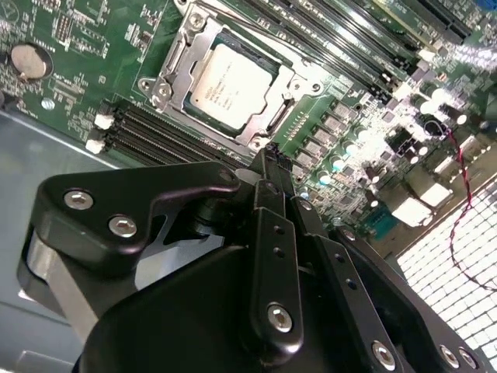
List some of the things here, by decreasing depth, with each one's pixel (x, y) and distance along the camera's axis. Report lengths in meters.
green motherboard: [364, 98], 0.199 m
red black wire: [468, 207], 0.192 m

